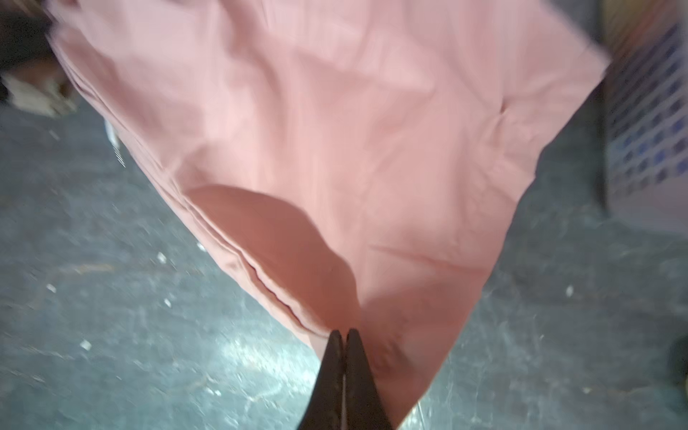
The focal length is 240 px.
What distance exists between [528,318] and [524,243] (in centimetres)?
5.5

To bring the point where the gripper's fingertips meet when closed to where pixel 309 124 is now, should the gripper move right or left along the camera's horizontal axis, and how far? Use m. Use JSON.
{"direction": "left", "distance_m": 0.025}

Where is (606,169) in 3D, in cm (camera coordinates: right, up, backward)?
(21.8, 3.0, -19.7)

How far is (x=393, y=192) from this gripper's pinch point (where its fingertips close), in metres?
0.129

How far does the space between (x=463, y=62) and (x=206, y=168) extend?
0.233 metres

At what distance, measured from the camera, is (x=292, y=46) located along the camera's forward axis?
0.226 m

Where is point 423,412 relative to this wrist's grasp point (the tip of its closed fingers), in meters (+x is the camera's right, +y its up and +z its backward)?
(0.068, -0.100, -0.097)

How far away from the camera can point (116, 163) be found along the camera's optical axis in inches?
11.39

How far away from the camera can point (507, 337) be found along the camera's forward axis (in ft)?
0.623

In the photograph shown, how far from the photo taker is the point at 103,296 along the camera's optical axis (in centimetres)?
26.2

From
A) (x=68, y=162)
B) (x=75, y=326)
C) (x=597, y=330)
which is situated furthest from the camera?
(x=68, y=162)

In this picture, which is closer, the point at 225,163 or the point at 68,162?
the point at 225,163

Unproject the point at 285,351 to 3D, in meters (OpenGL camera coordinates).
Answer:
(-0.049, -0.120, -0.218)

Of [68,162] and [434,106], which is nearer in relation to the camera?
[434,106]

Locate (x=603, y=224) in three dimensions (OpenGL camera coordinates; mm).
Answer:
(210, -11, -191)

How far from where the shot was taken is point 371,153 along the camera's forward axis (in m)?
0.207

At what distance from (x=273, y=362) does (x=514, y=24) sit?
0.333 m

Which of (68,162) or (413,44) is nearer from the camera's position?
(413,44)

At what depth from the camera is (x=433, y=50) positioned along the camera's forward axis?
20.5cm

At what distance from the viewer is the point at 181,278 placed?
0.249 m

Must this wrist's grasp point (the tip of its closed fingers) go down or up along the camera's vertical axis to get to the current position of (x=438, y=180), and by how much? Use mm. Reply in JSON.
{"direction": "up", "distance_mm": 72}

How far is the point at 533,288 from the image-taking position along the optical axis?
192 millimetres

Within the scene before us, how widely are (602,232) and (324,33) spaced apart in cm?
27.9

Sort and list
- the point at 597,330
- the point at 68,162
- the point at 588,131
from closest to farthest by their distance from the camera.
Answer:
the point at 597,330, the point at 588,131, the point at 68,162

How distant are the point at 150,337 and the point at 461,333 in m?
0.295

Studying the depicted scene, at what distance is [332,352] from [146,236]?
0.279 m

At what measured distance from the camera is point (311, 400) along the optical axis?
0.063 m
